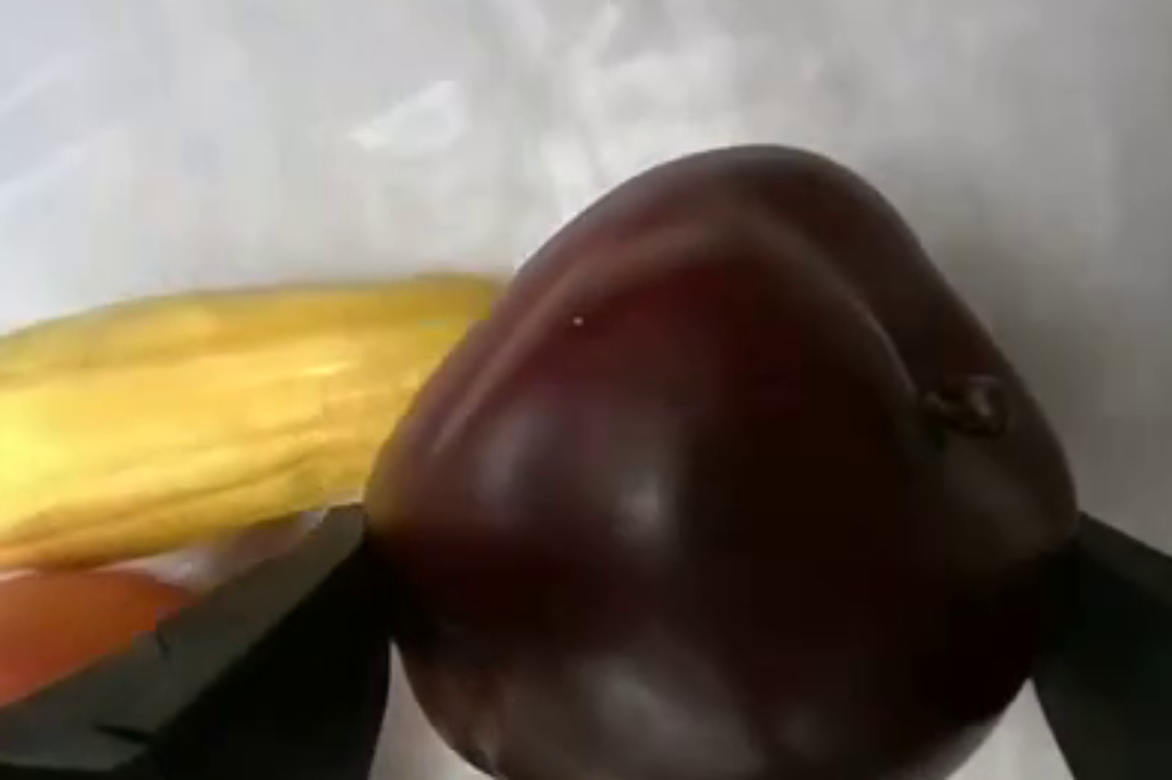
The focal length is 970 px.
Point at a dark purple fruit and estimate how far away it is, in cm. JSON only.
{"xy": [716, 485], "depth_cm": 7.4}
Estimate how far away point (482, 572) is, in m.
0.083
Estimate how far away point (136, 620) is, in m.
0.135
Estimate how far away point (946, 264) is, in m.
0.135
